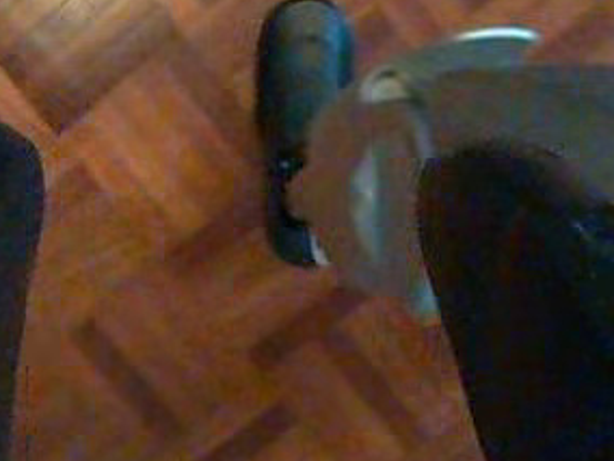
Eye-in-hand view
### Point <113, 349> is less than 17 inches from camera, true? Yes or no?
No

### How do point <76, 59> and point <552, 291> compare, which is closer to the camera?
Looks like point <552, 291>.

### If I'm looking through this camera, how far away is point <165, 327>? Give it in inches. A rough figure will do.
Estimated at 27 inches.

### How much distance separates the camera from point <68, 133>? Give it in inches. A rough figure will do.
25 inches from the camera.

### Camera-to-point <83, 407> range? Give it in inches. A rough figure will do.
Approximately 28 inches.

